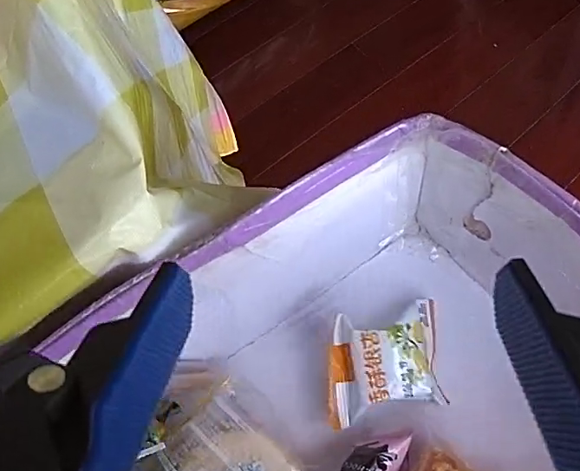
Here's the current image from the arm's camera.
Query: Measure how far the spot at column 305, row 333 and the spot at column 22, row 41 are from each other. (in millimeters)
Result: 213
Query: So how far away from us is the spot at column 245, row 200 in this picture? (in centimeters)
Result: 25.5
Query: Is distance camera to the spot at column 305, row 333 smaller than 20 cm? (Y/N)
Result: N
